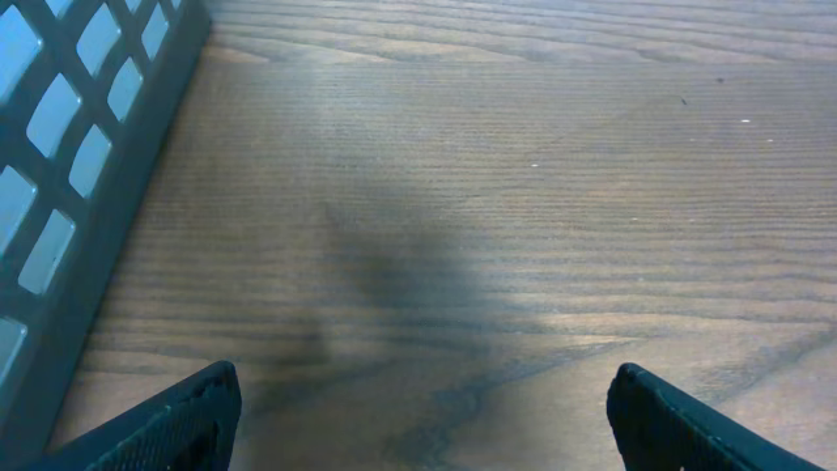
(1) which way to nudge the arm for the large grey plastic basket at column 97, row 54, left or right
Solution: Left
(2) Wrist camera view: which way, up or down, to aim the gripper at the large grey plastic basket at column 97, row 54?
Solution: Up
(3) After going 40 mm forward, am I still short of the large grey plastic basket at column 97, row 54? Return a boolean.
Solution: True
